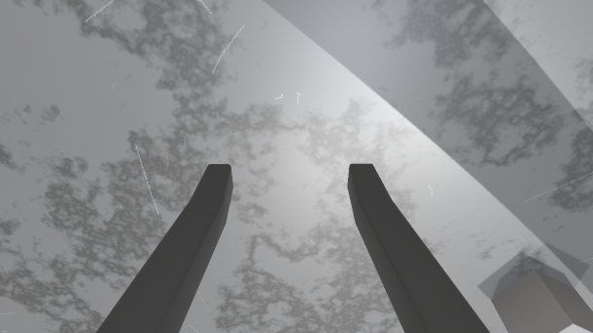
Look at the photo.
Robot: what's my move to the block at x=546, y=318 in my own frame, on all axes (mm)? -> 179 mm to the right, 168 mm down and 59 mm forward to get there.
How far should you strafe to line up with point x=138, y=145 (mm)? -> 96 mm to the left to line up with point x=138, y=145.
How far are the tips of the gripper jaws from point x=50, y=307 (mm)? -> 317 mm from the fingertips.
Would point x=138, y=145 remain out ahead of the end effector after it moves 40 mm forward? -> Yes.
